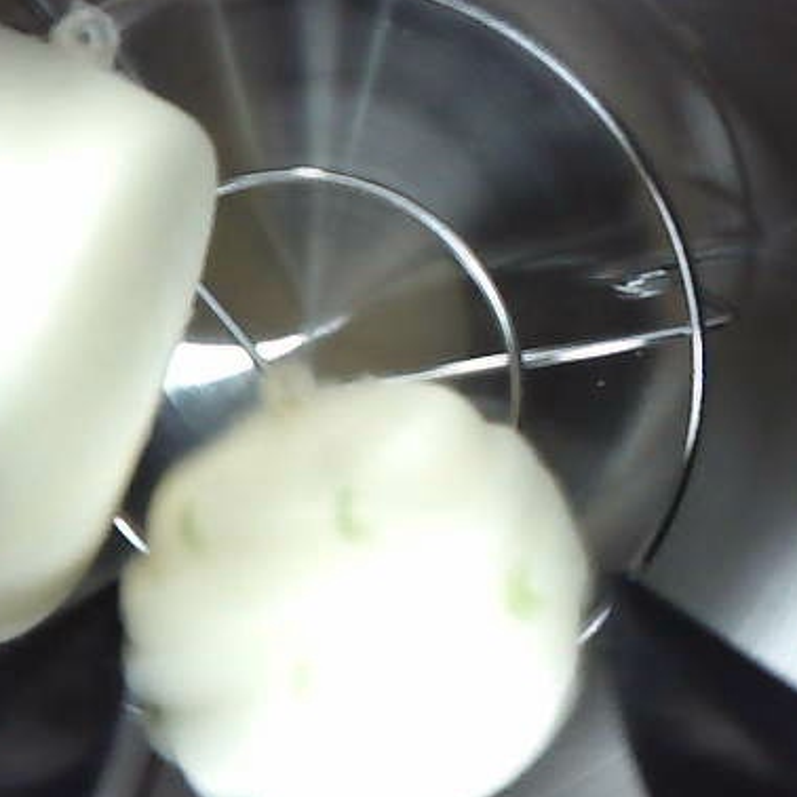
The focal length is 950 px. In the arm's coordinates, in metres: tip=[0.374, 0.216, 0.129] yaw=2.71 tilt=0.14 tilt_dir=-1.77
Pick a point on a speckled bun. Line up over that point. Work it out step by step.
Speckled bun: pixel (353, 604)
Spot straight below the gripper: (376, 609)
Offset right in the image ≈ -0.003 m
Offset up in the image ≈ 0.009 m
Image right, in the arm's axes = (cos(yaw), sin(yaw)) = (cos(2.71), sin(2.71)) = (-0.908, 0.418)
Image up, in the arm's axes = (-sin(yaw), cos(yaw)) = (-0.418, -0.908)
Move = offset right × image right + offset up × image up = -0.003 × (-0.908, 0.418) + 0.009 × (-0.418, -0.908) = (-0.001, -0.009) m
New position = tip + move = (0.374, 0.216) + (-0.001, -0.009) = (0.373, 0.207) m
Length of the move = √((-0.001)² + (-0.009)²) = 0.009 m
Already lined up (within 0.02 m)? 0.009 < 0.02, so yes
